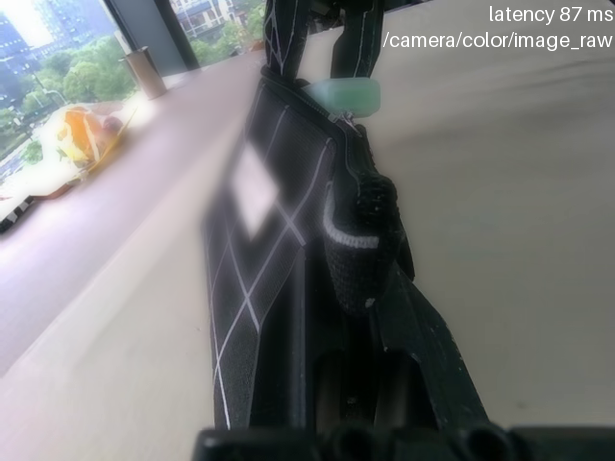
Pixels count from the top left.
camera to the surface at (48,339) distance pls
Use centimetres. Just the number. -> 21.0
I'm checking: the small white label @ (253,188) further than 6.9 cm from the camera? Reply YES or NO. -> YES
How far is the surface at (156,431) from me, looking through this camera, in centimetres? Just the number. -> 14.5
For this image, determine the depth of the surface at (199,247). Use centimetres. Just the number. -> 23.2
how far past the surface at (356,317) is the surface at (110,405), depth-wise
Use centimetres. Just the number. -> 9.5
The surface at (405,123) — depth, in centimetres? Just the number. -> 27.6
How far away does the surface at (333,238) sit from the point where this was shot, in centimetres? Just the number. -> 6.3
